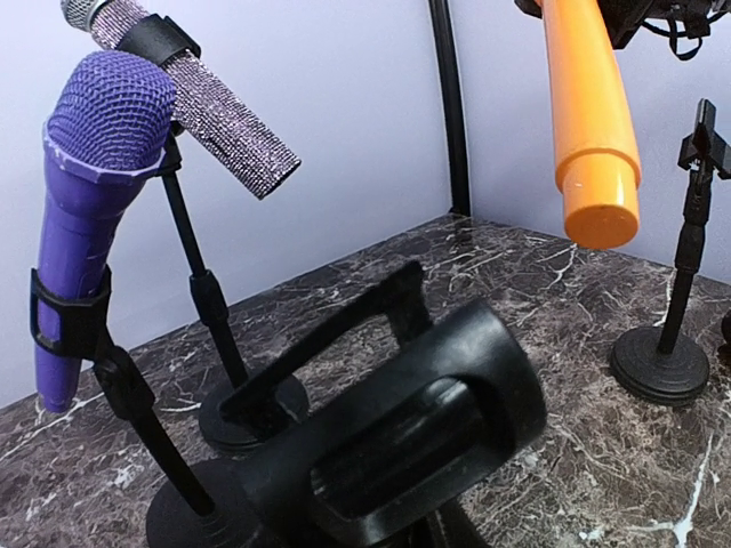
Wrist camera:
Q: What is the distance between the camera and the empty stand clip seen at column 399, row 438 in inches? No need to be exact. Digits only.
A: 2
Q: Please tell me the depth of the spot at pixel column 367, row 146 as seen from the camera. Report lengths in inches. No need to be exact. Digits only.
A: 27
Q: What is the distance between the camera and the spot at pixel column 86, row 40 in inches? No need to be exact. Digits only.
A: 15
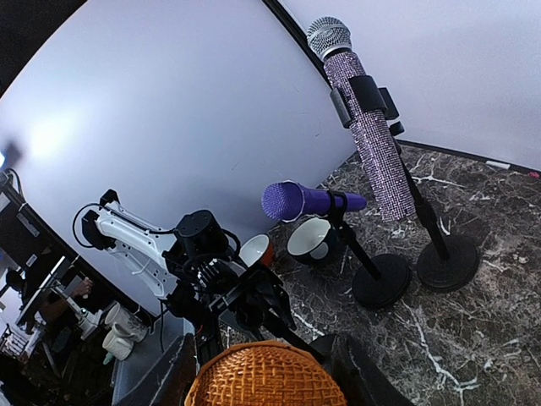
Q: What is the distance between the camera and the dark bowl seen at column 314, row 240 in inches? No need to be exact. Digits only.
A: 26
Q: Please tell me the depth of the spot at pixel column 199, row 71 as seen from the camera. Report lengths in inches. No need to be exact. Digits only.
A: 31
Q: What is the distance between the camera and the spot at pixel column 371, row 276 in inches? No need to be exact. Digits only.
A: 19
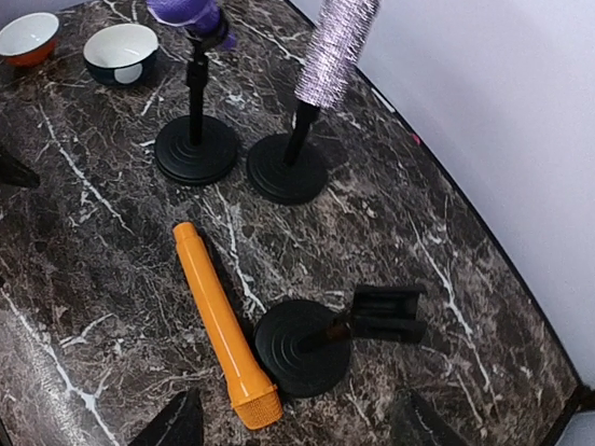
Q: What is the distance between the camera and the empty stand seen at column 306, row 346 in inches? No need to be exact. Digits only.
A: 14
Q: Please tell me the depth of the all-orange microphone seen at column 220, row 324 as seen from the camera. Report lengths in inches. No need to be exact. Digits only.
A: 14
Q: What is the distance between the camera and the spot at pixel column 495, row 294 in inches? No need to be exact. Digits only.
A: 20
